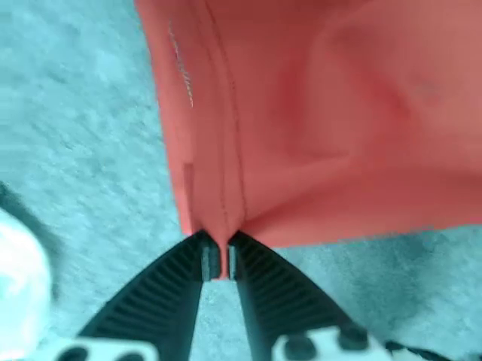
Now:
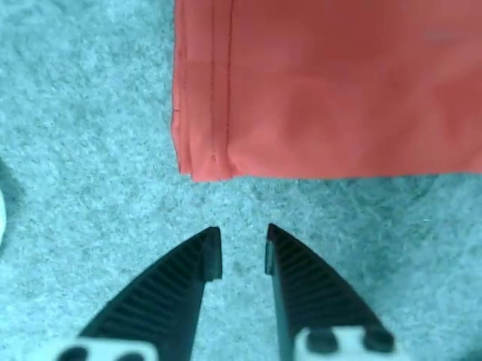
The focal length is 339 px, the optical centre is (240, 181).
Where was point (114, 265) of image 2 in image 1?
hidden
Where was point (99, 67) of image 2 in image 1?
[103, 124]
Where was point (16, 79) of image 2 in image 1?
[39, 150]
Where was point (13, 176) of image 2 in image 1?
[49, 231]
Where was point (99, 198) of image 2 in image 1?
[128, 237]
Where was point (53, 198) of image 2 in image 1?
[88, 245]
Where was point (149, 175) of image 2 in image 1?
[167, 208]
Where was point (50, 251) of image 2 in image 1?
[96, 292]
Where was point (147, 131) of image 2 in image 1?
[156, 169]
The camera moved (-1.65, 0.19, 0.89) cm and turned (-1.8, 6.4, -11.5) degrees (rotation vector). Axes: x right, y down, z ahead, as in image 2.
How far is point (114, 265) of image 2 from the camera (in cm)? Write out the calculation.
Match in image 1: hidden, so can't triangulate
Depth by eye ≈ 20.4 cm
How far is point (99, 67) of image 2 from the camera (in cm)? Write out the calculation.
Match in image 1: (103, 124)
Lens distortion: small
Without the rotation = (103, 124) rotated by (1.8, -6.4, 11.5) degrees = (72, 78)
Shift in x = 72 - 99 = -27 px
Pixels from centre = 72 - 240 = -168 px
Depth = (focal length × move right - pixels from centre × move ahead) / shift = (339 × (-1.65) - (-168) × 0.89) / (-27) = (-559.35 - (-149.52)) / (-27) = -409.83 / (-27) = 15.2 cm
